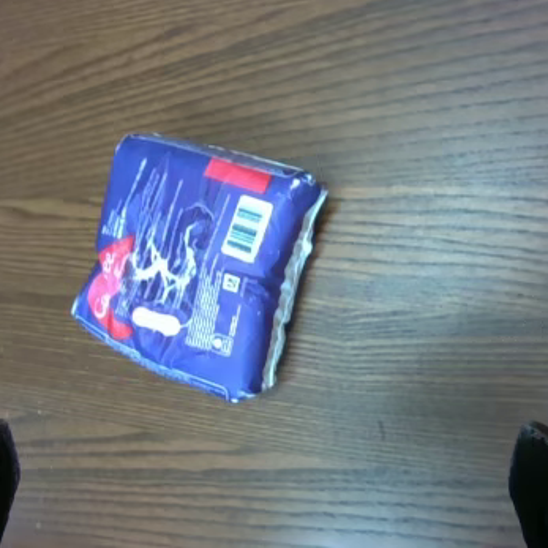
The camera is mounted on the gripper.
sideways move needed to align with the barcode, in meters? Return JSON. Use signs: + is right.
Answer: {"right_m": -0.005}
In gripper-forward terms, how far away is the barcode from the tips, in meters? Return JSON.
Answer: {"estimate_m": 0.189}
